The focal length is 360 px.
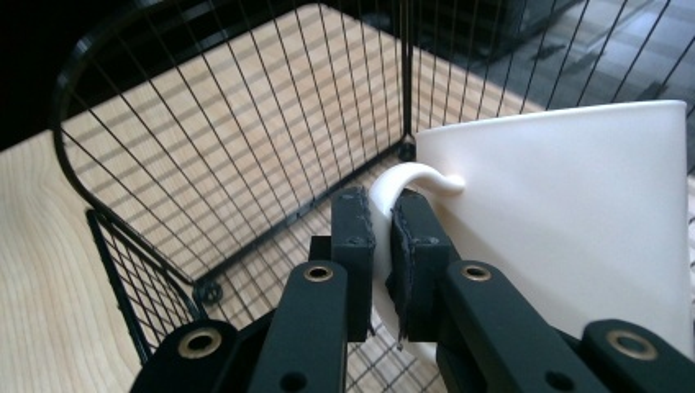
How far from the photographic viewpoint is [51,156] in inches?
14.20

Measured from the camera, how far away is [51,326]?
9.48 inches

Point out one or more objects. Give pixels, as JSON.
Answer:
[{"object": "white ceramic mug", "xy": [564, 238]}]

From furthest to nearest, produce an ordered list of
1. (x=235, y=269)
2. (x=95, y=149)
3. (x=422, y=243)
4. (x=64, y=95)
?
(x=95, y=149)
(x=235, y=269)
(x=64, y=95)
(x=422, y=243)

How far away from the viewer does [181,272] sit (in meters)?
0.229

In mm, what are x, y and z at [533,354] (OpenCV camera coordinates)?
(27, 23, 51)

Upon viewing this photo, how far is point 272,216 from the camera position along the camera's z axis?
0.271 m

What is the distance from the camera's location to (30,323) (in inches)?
9.65

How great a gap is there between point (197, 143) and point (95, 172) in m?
0.099

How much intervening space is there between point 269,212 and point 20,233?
8.67 inches

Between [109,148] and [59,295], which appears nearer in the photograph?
[59,295]

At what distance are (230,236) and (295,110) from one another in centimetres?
14.7

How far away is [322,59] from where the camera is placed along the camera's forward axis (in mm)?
397

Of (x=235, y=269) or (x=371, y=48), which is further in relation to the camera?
(x=371, y=48)

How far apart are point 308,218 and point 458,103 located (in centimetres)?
17.2

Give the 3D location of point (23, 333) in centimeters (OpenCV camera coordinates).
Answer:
(-22.0, 9.3, 24.1)

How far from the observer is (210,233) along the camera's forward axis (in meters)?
0.270

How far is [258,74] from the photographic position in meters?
0.395
